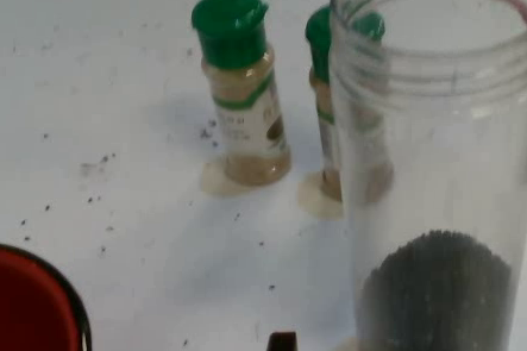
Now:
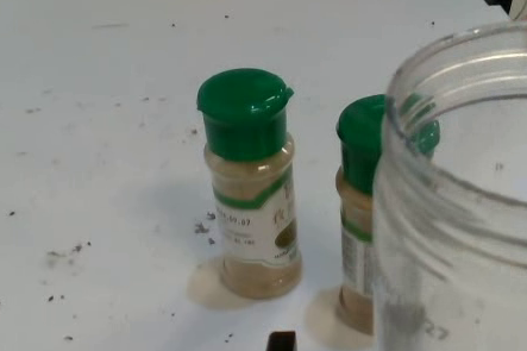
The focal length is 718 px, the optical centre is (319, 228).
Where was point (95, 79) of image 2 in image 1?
[97, 12]
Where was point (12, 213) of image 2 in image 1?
[45, 135]
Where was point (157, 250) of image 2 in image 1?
[171, 154]
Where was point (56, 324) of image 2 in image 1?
[97, 218]
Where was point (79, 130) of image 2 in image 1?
[89, 59]
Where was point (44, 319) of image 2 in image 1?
[87, 216]
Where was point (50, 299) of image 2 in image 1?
[89, 200]
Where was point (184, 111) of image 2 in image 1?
[179, 35]
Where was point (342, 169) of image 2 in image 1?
[313, 68]
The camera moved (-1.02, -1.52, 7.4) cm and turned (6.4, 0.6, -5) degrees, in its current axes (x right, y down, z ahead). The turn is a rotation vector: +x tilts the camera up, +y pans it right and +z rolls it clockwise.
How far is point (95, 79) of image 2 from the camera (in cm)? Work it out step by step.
Same point in image 1: (97, 12)
Lens distortion: small
Without the rotation = (97, 12) rotated by (-6.4, -0.6, 5) degrees = (111, 78)
Parallax in x = 111 - 95 = 16 px
Pixels from centre = 111 - 319 = -208 px
Depth = (focal length * move right - pixels from centre * move ahead) / parallax = (718 * (-1.02) - (-208) * 7.4) / 16 = (-732.36 - (-1539.2)) / 16 = 806.84 / 16 = 50.4 cm
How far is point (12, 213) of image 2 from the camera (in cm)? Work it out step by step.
Same point in image 1: (45, 135)
Lens distortion: small
Without the rotation = (45, 135) rotated by (-6.4, -0.6, 5) degrees = (45, 192)
Parallax in x = 45 - 12 = 33 px
Pixels from centre = 45 - 319 = -274 px
Depth = (focal length * move right - pixels from centre * move ahead) / parallax = (718 * (-1.02) - (-274) * 7.4) / 33 = (-732.36 - (-2027.6)) / 33 = 1295.24 / 33 = 39.2 cm
